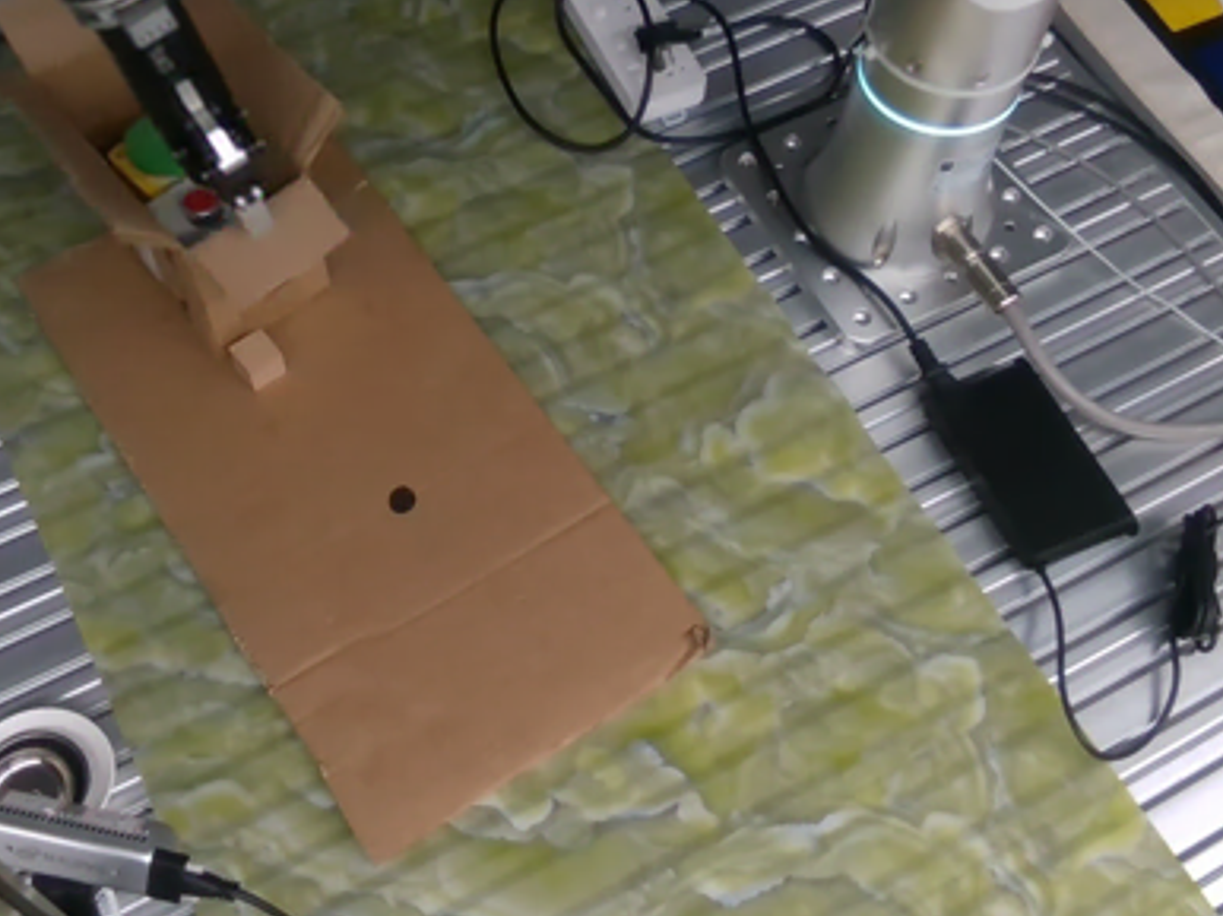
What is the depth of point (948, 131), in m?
1.07
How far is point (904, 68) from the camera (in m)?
1.04
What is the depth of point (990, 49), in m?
1.00
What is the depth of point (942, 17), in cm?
98.5
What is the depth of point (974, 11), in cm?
97.1
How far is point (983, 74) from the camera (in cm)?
102.2
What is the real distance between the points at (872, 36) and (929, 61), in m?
0.06
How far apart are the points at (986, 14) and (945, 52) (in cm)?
4.3
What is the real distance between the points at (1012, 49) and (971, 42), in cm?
3.3
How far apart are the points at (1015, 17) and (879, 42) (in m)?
0.11
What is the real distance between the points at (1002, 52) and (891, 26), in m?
0.08
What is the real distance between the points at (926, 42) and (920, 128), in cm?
8.0
